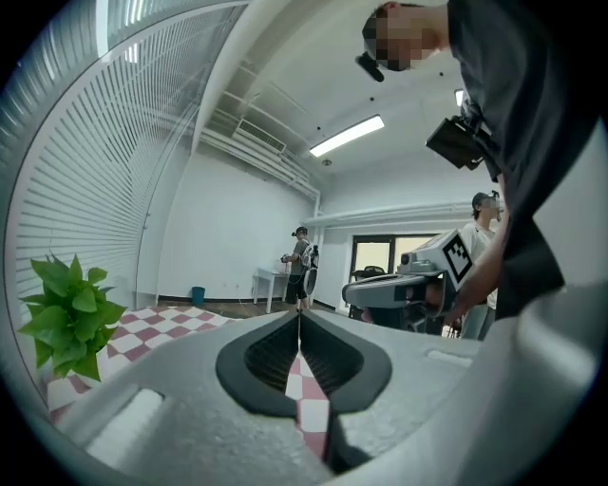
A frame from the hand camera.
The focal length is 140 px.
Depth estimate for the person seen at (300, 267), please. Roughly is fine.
86 inches.
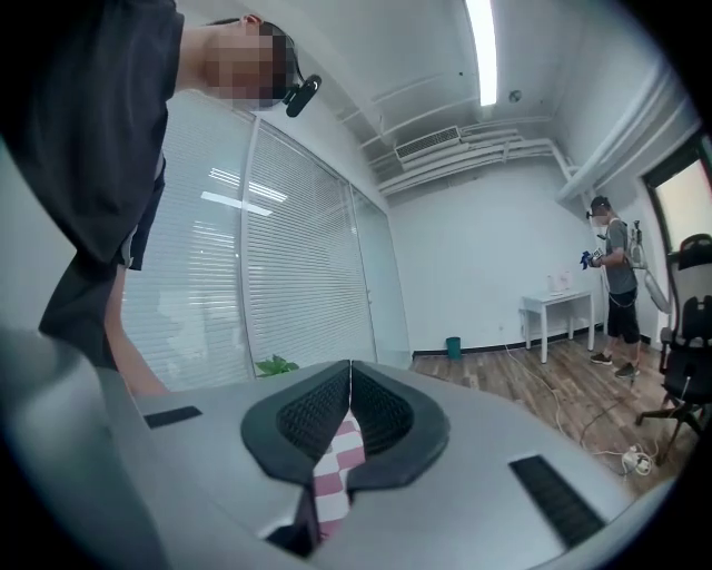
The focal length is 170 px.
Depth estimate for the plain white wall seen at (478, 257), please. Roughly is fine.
81 inches.
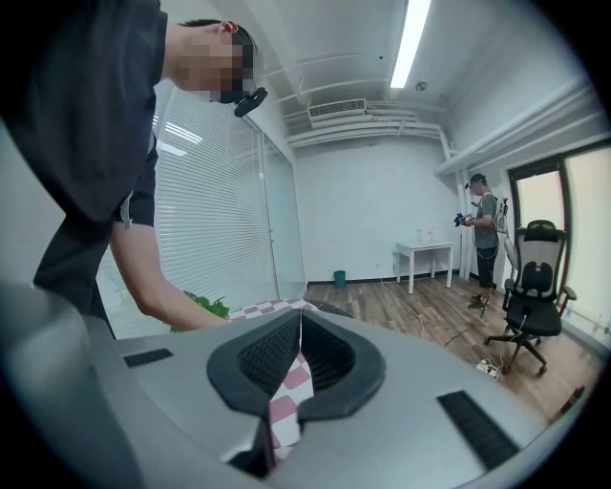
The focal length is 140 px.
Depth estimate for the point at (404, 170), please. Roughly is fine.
87 inches.
